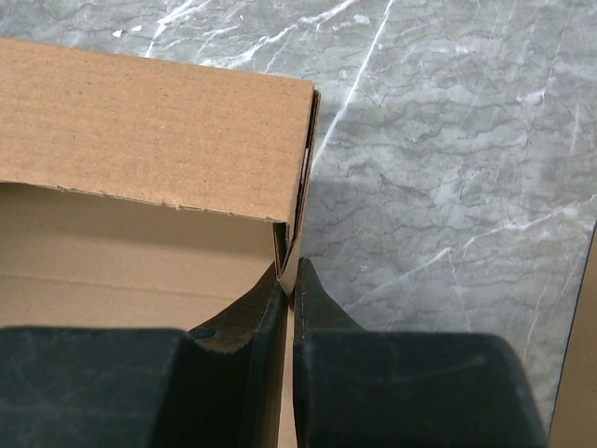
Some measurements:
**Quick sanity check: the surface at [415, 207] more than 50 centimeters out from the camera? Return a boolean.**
false

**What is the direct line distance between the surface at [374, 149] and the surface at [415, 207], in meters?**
Roughly 0.037 meters.

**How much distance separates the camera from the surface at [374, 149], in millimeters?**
The camera is 195 millimeters from the surface at [374, 149].

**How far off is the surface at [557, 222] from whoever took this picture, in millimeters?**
The camera is 197 millimeters from the surface at [557, 222].

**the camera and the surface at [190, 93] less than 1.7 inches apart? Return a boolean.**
false

